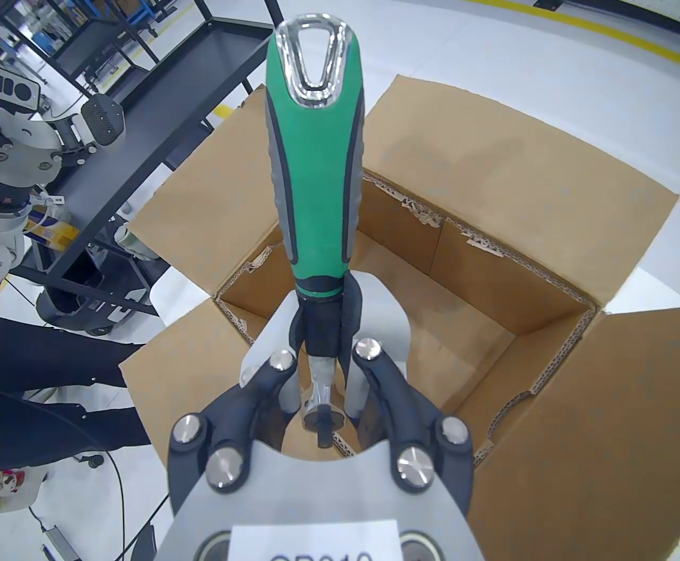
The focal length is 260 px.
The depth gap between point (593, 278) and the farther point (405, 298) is one hundred ninety-nine millimetres.
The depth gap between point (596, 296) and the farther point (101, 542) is eight hundred eighty-two millimetres.
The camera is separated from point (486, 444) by two hundred seven millimetres.
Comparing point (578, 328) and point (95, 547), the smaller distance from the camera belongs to point (578, 328).
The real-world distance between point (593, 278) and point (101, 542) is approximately one thousand nine hundred ninety-three millimetres.
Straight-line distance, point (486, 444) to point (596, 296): one hundred forty-eight millimetres.
